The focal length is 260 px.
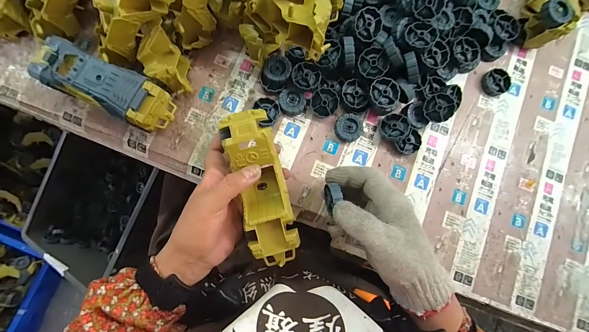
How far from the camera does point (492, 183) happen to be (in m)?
0.374

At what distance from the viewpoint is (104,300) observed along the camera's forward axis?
0.768ft

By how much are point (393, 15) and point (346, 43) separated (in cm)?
9.0

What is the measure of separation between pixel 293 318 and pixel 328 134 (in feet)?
0.761

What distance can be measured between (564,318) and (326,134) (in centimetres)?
41.3

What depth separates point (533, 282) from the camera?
1.181ft

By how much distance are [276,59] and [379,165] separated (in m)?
0.206

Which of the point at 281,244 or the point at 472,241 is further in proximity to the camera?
the point at 472,241

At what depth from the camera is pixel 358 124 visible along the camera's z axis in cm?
35.7

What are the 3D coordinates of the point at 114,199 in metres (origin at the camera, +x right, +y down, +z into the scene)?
(-0.595, 0.112, 0.856)

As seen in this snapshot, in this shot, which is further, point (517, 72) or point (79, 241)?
point (79, 241)

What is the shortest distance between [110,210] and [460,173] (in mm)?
991

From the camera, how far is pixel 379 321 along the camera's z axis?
0.297 m

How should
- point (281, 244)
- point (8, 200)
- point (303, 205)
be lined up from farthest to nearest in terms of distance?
1. point (8, 200)
2. point (303, 205)
3. point (281, 244)

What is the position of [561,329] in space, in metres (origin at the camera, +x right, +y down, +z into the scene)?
(0.368, 0.224, 0.356)

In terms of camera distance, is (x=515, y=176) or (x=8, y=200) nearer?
(x=515, y=176)

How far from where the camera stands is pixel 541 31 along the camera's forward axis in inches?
14.53

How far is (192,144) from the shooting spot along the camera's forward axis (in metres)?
0.357

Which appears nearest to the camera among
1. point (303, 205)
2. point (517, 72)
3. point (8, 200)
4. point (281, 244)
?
point (281, 244)

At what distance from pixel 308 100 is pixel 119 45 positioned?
0.243 meters

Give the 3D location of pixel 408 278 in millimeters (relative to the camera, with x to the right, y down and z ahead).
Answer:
(110, 109, 249)

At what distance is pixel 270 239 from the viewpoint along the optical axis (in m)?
0.276

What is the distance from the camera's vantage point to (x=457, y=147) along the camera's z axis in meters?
0.380
